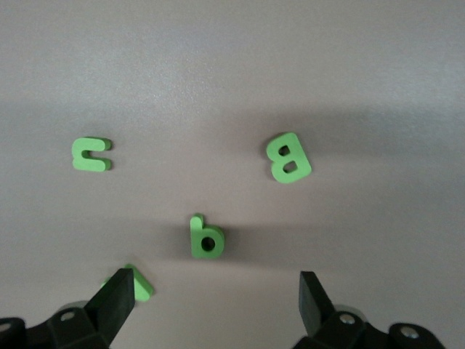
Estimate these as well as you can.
Measured from the fingertips, the small green letter at 291,166 is 3.6 in away.
